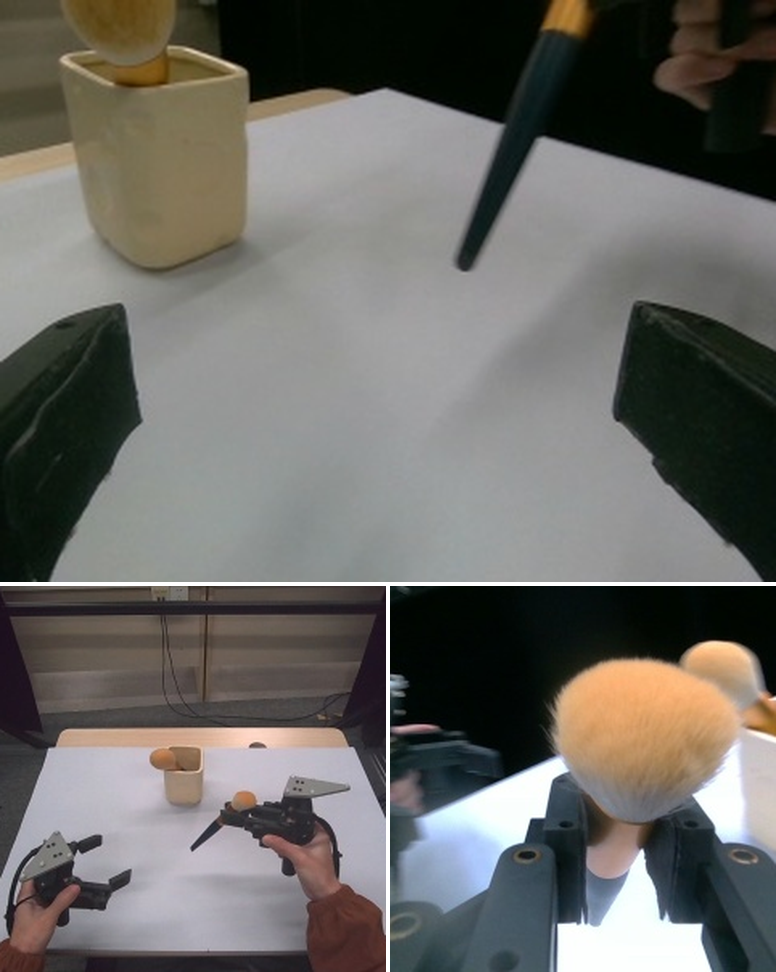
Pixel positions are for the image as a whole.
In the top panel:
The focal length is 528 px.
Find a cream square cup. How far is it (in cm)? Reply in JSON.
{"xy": [156, 156], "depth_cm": 26.9}
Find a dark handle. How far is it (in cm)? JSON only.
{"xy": [515, 134], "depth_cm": 20.7}
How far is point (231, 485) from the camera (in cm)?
20.4
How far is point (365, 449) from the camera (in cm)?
22.3
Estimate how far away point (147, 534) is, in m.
0.185
